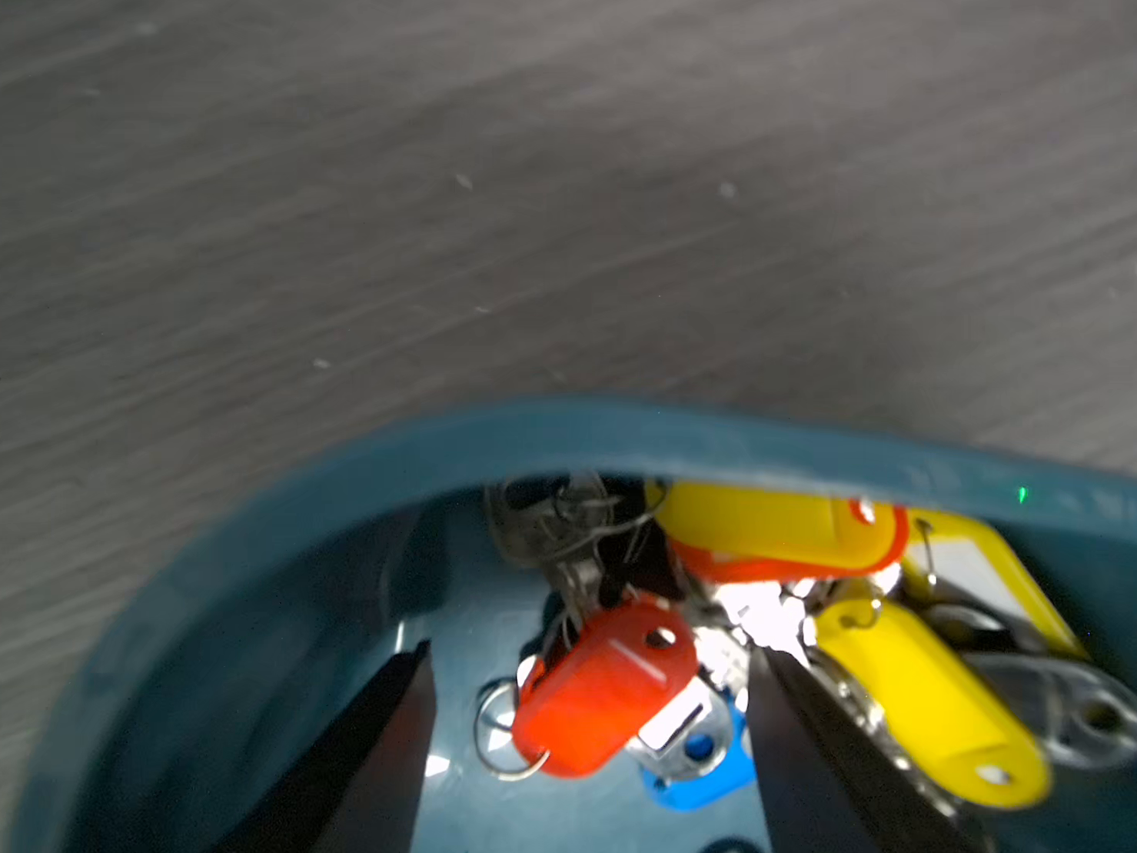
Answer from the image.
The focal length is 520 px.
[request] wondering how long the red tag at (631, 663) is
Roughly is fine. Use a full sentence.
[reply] At full length, the red tag at (631, 663) measures close to 4cm.
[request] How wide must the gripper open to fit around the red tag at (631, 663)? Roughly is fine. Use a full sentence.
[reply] Measured across, the red tag at (631, 663) comes to 2cm.
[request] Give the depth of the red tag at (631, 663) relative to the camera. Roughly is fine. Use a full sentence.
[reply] From the viewpoint of this photo, the red tag at (631, 663) is 10cm away.
